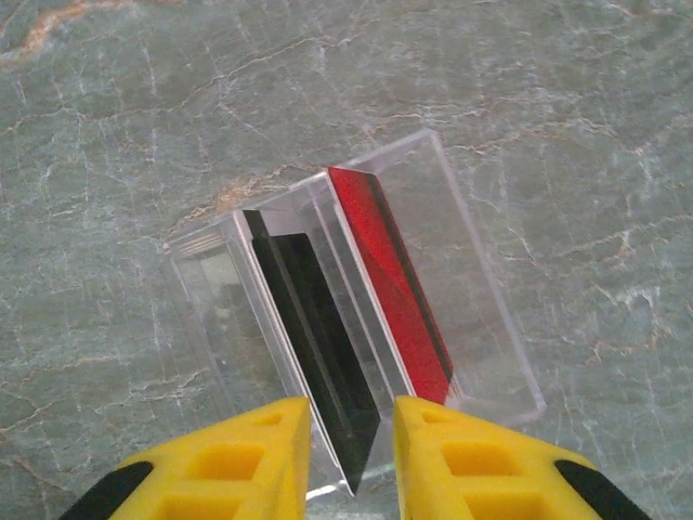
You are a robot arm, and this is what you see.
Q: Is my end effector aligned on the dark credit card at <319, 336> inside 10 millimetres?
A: Nope
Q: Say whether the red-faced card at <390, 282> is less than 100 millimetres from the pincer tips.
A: Yep
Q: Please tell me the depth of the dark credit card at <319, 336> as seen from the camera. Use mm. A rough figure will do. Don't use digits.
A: One hundred fifty-six millimetres
